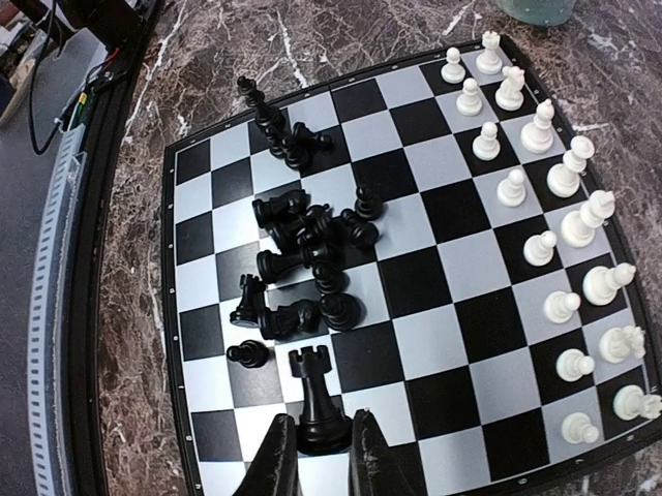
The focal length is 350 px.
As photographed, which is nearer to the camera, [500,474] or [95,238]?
[500,474]

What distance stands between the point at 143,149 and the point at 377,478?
12.88 inches

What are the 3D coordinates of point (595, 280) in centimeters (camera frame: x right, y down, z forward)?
(13.5, 1.6, 13.9)

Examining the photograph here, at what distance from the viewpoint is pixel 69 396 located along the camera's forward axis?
240 mm

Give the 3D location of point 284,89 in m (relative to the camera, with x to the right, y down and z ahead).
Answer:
(-0.029, -0.128, 0.265)

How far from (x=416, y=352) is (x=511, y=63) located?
0.198 meters

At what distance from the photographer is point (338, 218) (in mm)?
198

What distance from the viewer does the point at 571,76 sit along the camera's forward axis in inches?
7.75

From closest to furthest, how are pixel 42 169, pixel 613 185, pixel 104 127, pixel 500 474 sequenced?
pixel 500 474
pixel 613 185
pixel 104 127
pixel 42 169

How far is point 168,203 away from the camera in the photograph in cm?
24.1

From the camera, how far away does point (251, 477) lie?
61mm

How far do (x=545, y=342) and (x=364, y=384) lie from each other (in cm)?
9.3

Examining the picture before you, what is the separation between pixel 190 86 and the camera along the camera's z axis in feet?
0.998

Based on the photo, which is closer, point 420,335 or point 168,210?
point 420,335

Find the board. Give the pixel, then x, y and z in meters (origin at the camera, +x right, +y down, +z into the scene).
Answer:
(434, 341), at (0.055, 0.045, 0.163)

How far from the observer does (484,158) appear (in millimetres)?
181

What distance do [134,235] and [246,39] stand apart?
0.704 feet

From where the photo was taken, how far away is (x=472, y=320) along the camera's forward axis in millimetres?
161
